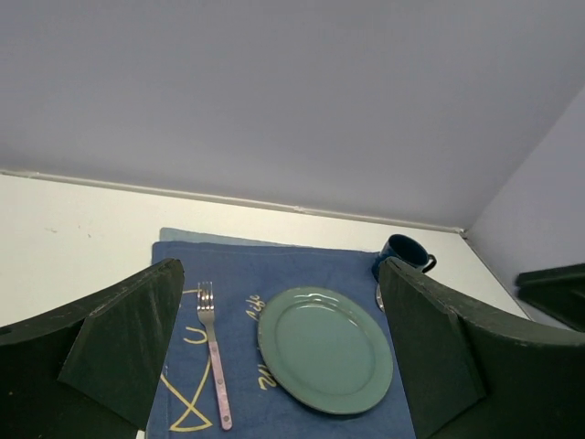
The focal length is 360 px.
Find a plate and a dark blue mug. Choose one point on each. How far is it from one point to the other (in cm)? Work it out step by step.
Plate: at (325, 349), depth ≈ 54.7 cm
Dark blue mug: at (406, 252), depth ≈ 74.2 cm
Offset in the image plane ≈ 22.7 cm
Depth offset = 74.2 - 54.7 = 19.5 cm
Distance = sqrt(offset in the image plane^2 + depth offset^2) = sqrt(22.7^2 + 19.5^2) = 29.9 cm
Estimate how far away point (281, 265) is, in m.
0.660
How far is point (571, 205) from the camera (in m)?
0.807
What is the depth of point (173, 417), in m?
0.407
